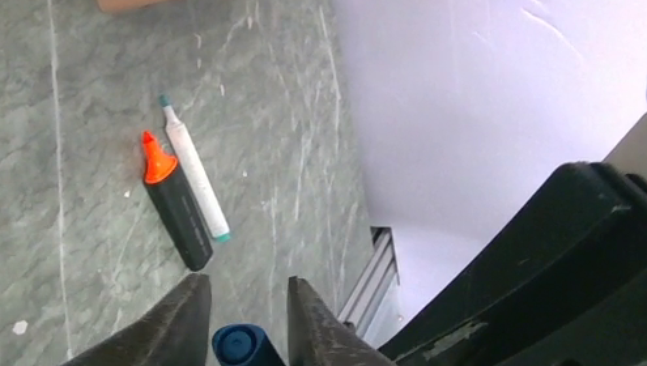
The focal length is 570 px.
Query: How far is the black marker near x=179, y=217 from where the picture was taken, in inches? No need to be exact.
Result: 14 inches
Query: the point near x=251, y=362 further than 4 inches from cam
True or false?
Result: True
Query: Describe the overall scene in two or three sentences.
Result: A gripper hovers over a grey, marbled surface where two markers lie side by side. A plain pale surface runs along the right side of the view. A large dark object fills the lower right corner.
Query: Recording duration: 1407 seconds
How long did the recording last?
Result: 1407 seconds
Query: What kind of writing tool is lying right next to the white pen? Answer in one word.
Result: Marker
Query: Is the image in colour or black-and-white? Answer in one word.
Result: Colour
